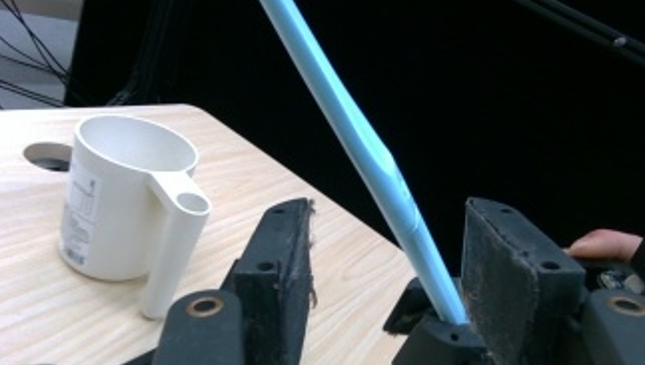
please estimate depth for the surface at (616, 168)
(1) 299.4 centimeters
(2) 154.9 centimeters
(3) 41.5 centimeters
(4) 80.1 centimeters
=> (4) 80.1 centimeters
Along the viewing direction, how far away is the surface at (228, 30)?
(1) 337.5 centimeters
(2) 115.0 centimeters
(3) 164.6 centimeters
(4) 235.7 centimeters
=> (2) 115.0 centimeters
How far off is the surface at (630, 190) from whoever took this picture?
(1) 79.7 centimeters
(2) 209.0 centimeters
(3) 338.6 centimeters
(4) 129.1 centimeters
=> (1) 79.7 centimeters
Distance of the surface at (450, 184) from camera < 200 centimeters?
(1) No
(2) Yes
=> (2) Yes
